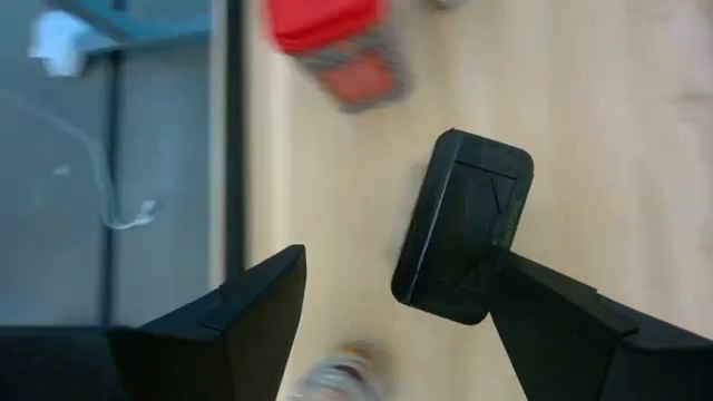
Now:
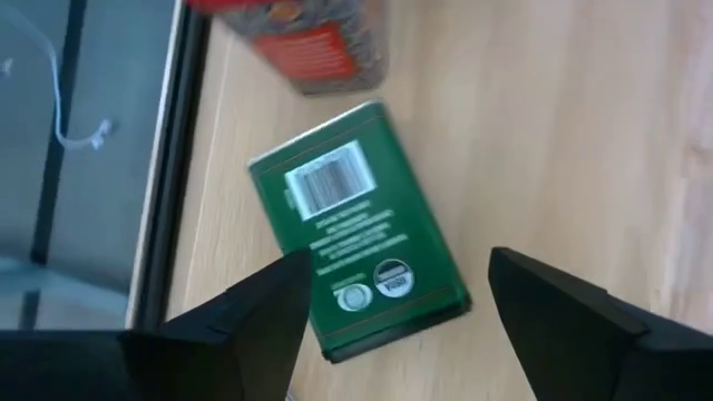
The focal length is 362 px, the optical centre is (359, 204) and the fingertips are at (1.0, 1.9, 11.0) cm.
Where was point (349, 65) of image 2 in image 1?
[387, 81]
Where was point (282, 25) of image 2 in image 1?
[342, 57]
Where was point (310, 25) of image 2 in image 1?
[359, 54]
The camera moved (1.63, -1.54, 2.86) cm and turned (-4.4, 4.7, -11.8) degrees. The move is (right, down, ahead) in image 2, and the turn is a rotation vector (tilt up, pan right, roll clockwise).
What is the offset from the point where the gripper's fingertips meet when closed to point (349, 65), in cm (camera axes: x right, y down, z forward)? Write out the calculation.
Same point in image 1: (387, 81)
Lens distortion: small
Without the rotation = (387, 81) rotated by (4.4, -4.7, 11.8) degrees = (386, 56)
Disparity in x = 386 - 349 = 37 px
Pixels from centre = 386 - 359 = 27 px
Depth = (focal length * move right - pixels from centre * move ahead) / disparity = (362 * 1.63 - 27 * 2.86) / 37 = (590.06 - 77.22) / 37 = 512.84 / 37 = 13.9 cm
Right of the camera = (x - centre x) * depth / focal length = (349 - 359) * 13.9 / 362 = -0.4 cm
Down from the camera = (y - centre y) * depth / focal length = (65 - 204) * 13.9 / 362 = -5.3 cm
Offset = (right, down, depth) - fingertips = (-0.4, -5.3, 13.9) - (1.0, 1.9, 11.0) = (-1.4, -7.2, 2.9) cm
If I closed now, would that point be between the fingertips? no
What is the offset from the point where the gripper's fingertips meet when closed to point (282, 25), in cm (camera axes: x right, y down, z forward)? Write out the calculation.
Same point in image 1: (342, 57)
Lens distortion: small
Without the rotation = (342, 57) rotated by (4.4, -4.7, 11.8) degrees = (346, 20)
Disparity in x = 346 - 282 = 64 px
Pixels from centre = 346 - 359 = -13 px
Depth = (focal length * move right - pixels from centre * move ahead) / disparity = (362 * 1.63 - (-13) * 2.86) / 64 = (590.06 - (-37.18)) / 64 = 627.24 / 64 = 9.8 cm
Right of the camera = (x - centre x) * depth / focal length = (282 - 359) * 9.8 / 362 = -2.1 cm
Down from the camera = (y - centre y) * depth / focal length = (25 - 204) * 9.8 / 362 = -4.8 cm
Offset = (right, down, depth) - fingertips = (-2.1, -4.8, 9.8) - (1.0, 1.9, 11.0) = (-3.1, -6.7, -1.2) cm
If I closed now, would that point be between the fingertips? no
